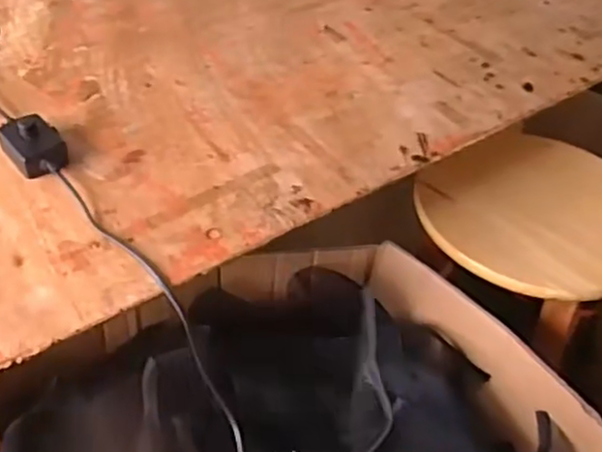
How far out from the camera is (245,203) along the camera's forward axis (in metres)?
0.642

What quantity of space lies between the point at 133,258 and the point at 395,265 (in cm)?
34.9

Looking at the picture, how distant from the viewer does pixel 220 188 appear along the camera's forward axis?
654 millimetres

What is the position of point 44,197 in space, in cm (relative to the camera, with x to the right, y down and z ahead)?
(-25.1, -2.7, 62.3)

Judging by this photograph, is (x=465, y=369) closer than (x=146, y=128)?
No

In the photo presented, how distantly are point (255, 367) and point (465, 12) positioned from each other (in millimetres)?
559

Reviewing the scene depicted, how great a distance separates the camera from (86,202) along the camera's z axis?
2.040ft

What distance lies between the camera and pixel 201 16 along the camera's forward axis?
2.935 ft

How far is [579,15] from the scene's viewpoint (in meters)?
0.955

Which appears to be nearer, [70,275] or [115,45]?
[70,275]

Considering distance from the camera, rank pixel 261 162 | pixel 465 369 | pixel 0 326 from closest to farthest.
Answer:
pixel 0 326 < pixel 261 162 < pixel 465 369

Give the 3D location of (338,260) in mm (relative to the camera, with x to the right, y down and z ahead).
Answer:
(42, 41, 825)

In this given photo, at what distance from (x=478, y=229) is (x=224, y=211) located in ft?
1.162

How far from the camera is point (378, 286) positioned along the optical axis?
0.843 m

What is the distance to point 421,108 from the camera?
2.539 feet

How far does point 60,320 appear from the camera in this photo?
527 mm

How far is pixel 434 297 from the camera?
0.799 meters

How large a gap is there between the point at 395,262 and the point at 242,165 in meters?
0.240

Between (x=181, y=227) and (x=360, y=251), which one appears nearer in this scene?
(x=181, y=227)

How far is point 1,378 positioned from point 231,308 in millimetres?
277

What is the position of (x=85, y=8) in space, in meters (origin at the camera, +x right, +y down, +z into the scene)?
(-0.305, -0.309, 0.899)

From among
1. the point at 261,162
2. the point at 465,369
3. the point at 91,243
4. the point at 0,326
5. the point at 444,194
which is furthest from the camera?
the point at 444,194

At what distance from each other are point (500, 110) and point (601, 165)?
212 millimetres
